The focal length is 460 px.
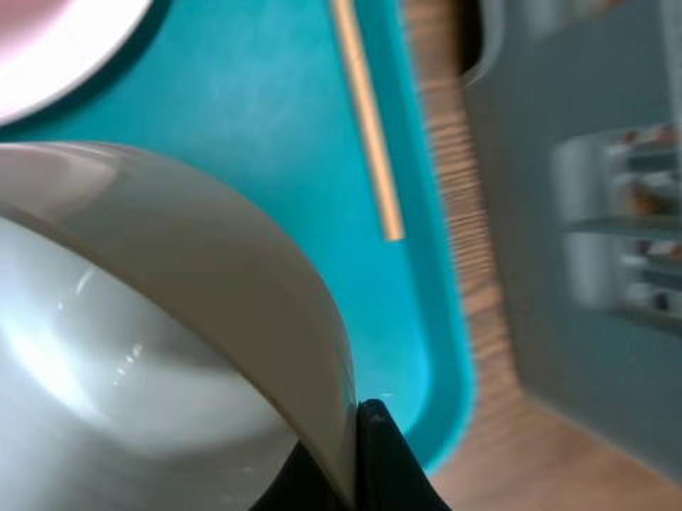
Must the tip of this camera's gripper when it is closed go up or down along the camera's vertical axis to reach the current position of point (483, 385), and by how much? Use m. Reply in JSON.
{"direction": "down", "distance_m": 0.030}

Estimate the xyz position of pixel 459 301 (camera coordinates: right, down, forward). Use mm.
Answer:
(51, 20, 198)

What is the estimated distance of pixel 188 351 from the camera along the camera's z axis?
0.450 feet

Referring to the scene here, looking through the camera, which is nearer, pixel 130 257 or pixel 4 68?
pixel 130 257

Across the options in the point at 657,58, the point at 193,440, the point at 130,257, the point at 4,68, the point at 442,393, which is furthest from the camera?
the point at 442,393

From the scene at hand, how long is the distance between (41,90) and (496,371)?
219mm

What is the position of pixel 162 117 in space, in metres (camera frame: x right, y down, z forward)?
(-0.068, -0.053, 0.177)

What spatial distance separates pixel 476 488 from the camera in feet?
0.76

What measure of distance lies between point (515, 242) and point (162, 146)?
14.8 centimetres

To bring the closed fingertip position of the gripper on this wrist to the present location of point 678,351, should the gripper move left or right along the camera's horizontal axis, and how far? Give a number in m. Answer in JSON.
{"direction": "right", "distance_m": 0.098}

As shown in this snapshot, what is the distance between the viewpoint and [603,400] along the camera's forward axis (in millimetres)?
172

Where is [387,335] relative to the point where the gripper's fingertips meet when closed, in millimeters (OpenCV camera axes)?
(19, 2, 112)

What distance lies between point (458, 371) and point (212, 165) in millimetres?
136

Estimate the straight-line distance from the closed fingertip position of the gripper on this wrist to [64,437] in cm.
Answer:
8.9

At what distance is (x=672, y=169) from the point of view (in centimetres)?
11.9

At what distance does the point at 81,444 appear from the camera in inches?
5.19

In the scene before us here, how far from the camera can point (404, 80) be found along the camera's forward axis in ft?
0.60

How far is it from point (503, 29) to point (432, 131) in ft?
0.16

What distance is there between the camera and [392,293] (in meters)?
0.20

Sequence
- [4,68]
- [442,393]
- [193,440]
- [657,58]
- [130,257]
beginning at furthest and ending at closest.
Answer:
1. [442,393]
2. [4,68]
3. [193,440]
4. [657,58]
5. [130,257]

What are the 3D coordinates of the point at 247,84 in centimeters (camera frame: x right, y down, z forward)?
(-3.6, -6.7, 18.2)

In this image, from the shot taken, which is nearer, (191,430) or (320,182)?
(191,430)

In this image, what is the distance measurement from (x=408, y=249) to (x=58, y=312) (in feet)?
0.43

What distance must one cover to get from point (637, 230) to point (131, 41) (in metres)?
0.18

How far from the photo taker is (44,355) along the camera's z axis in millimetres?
132

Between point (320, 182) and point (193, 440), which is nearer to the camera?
point (193, 440)

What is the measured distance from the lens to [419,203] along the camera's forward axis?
19.3 cm
